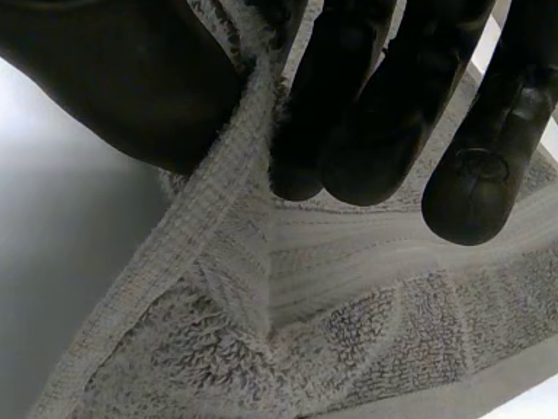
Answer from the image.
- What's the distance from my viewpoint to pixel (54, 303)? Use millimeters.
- 152mm
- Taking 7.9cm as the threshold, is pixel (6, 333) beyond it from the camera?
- yes
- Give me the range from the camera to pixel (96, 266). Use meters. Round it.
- 0.17m
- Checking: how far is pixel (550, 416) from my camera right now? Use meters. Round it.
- 0.30m
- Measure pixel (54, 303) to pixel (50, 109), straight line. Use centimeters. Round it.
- 7cm
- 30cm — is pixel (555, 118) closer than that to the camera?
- no
